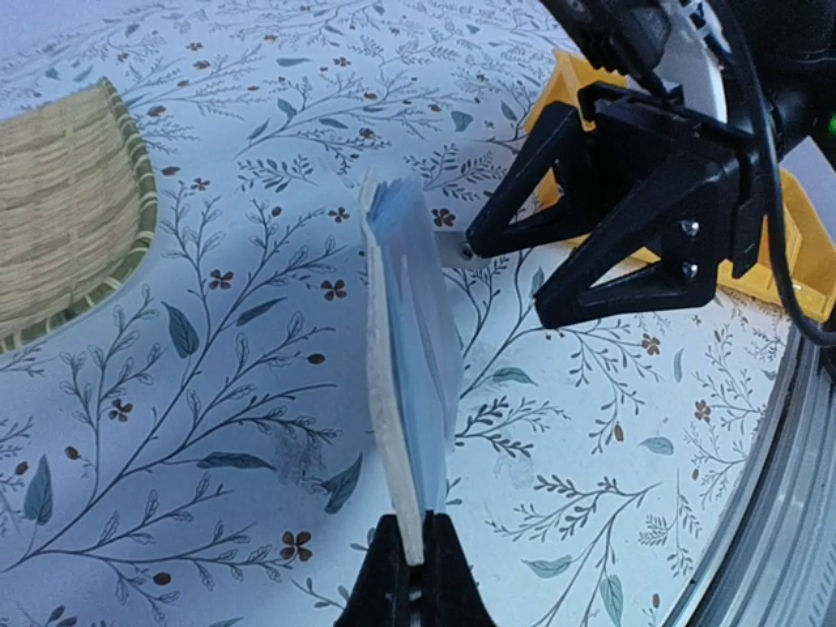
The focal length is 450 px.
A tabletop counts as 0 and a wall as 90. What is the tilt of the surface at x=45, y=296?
approximately 18 deg
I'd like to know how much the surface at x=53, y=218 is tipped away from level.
approximately 5 deg
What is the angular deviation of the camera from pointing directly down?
approximately 34 deg
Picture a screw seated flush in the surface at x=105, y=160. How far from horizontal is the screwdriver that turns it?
approximately 61 deg
